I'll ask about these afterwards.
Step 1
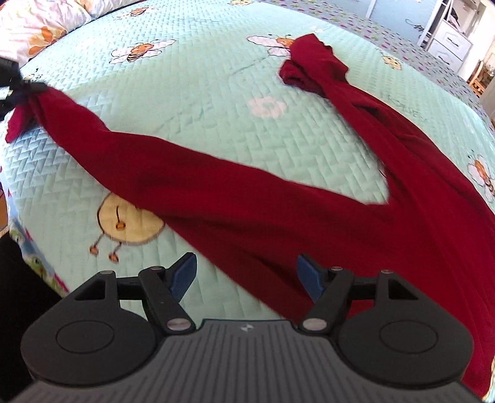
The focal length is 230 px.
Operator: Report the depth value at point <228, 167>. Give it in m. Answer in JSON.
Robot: {"result_m": 0.217}
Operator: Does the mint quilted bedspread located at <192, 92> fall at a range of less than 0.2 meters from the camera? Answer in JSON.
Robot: {"result": false}
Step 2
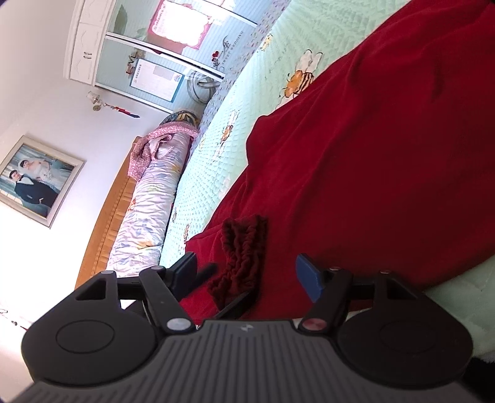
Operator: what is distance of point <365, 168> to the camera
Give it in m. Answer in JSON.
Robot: {"result_m": 0.139}
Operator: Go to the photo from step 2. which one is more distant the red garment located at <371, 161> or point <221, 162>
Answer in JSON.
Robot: {"result": "point <221, 162>"}
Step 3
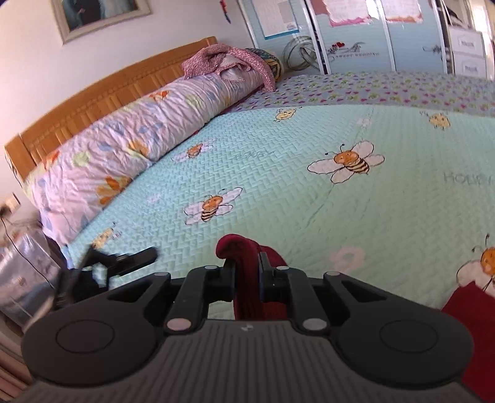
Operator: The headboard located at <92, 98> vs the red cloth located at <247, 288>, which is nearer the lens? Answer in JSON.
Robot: {"result": "red cloth"}
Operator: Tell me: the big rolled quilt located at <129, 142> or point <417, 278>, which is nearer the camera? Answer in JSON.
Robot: {"result": "point <417, 278>"}
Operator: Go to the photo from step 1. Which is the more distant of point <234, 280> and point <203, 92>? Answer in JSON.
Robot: {"result": "point <203, 92>"}
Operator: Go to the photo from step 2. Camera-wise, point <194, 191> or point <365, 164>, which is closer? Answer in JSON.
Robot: {"result": "point <365, 164>"}
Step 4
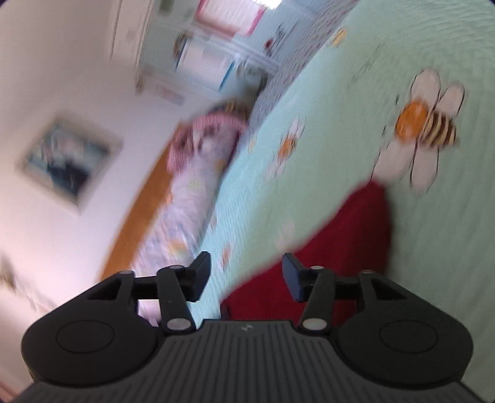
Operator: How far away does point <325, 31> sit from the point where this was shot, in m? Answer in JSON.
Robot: {"result_m": 0.466}
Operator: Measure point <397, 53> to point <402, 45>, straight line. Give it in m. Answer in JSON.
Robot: {"result_m": 0.015}
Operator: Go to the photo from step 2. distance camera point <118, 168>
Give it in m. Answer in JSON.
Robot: {"result_m": 1.860}
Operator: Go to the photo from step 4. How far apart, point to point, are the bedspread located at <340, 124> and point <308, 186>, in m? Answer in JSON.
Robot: {"result_m": 0.086}
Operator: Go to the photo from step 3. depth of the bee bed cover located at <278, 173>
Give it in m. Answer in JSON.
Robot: {"result_m": 0.525}
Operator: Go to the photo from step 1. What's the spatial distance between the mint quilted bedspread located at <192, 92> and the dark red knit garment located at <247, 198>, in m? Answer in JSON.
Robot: {"result_m": 0.195}
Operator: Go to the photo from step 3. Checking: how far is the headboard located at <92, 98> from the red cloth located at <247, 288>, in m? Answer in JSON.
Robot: {"result_m": 1.390}
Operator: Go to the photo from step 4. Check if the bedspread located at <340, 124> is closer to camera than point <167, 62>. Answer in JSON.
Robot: {"result": true}
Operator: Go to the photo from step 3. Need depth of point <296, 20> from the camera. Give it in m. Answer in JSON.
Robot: {"result_m": 1.705}
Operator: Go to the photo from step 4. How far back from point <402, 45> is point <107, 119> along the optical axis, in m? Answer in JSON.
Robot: {"result_m": 1.443}
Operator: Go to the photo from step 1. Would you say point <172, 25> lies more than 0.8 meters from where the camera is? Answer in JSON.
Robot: {"result": false}
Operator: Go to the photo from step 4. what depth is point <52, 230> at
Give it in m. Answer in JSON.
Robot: {"result_m": 1.072}
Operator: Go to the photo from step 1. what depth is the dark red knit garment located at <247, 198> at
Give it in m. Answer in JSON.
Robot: {"result_m": 0.206}
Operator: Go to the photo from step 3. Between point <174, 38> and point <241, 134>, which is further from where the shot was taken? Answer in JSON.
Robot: {"result": "point <174, 38>"}
